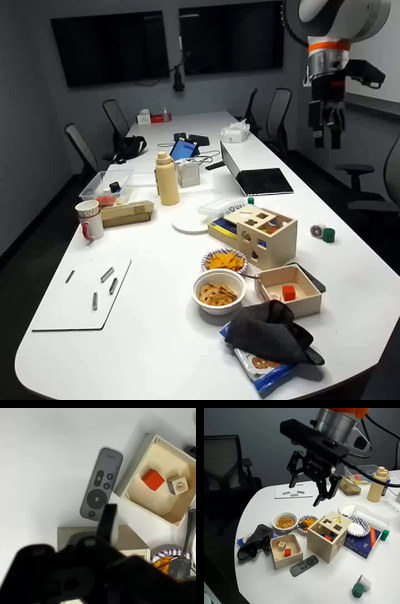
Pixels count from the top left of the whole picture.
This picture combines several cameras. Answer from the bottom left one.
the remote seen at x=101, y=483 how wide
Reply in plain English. Measured across, the remote seen at x=101, y=483 comes to 4.5 cm.
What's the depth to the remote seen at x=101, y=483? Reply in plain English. The camera is separated from the remote seen at x=101, y=483 by 54.9 cm.
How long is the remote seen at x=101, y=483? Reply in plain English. Measured end to end, the remote seen at x=101, y=483 is approximately 14.1 cm.
